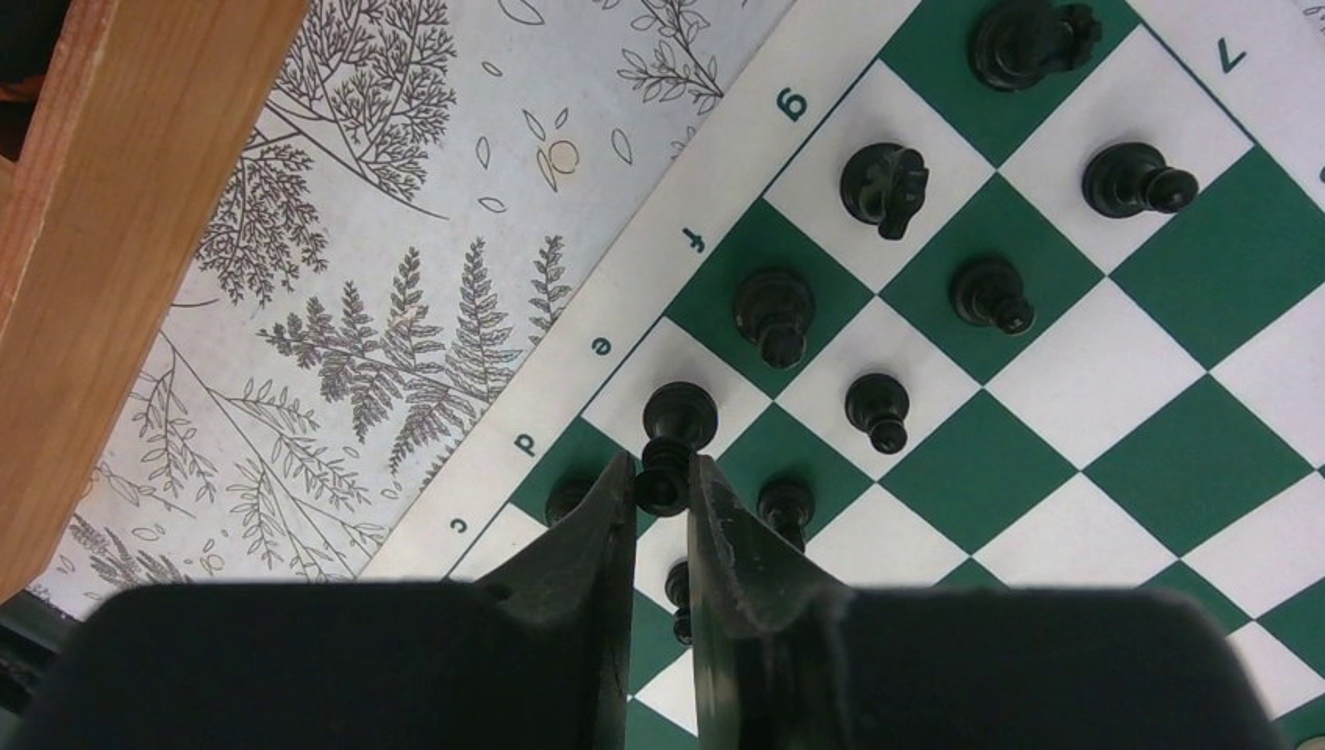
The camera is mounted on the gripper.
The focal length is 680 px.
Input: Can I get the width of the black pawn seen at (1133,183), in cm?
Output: Approx. 2.1 centimeters.
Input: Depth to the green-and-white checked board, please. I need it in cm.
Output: Approx. 17.3 centimeters.
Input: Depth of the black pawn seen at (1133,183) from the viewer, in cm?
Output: Approx. 13.8 centimeters.
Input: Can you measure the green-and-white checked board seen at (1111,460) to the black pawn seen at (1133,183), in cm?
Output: Approx. 7.3 centimeters.
